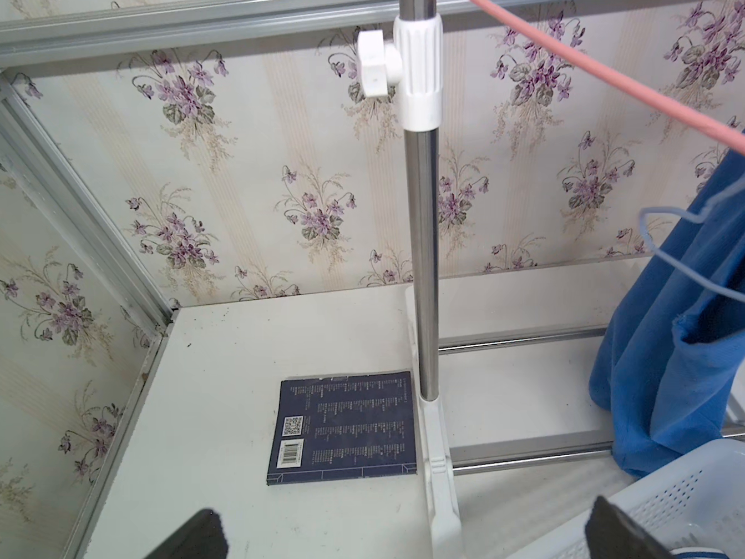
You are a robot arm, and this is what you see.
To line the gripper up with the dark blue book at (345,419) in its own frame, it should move 8 cm to the left and 25 cm down.
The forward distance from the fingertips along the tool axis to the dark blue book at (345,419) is 32 cm.
